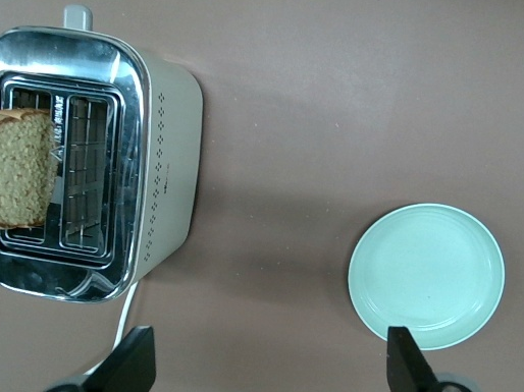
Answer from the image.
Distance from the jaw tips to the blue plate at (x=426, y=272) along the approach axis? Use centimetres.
~35.5 centimetres
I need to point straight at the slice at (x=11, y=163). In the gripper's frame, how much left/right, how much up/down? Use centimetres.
Left: 23.4 centimetres and up: 6.6 centimetres
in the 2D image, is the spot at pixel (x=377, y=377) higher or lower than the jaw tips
Lower
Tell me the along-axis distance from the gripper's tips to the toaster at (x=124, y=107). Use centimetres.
~18.9 centimetres
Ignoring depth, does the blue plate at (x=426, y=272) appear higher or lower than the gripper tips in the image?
Higher
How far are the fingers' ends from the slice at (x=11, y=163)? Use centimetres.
~30.0 centimetres
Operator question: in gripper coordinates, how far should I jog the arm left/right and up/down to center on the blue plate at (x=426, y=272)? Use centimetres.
Right: 18.2 centimetres and down: 8.5 centimetres
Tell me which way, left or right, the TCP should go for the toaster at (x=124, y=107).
Left
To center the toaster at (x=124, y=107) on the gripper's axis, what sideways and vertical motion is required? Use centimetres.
Left: 14.0 centimetres and up: 11.4 centimetres
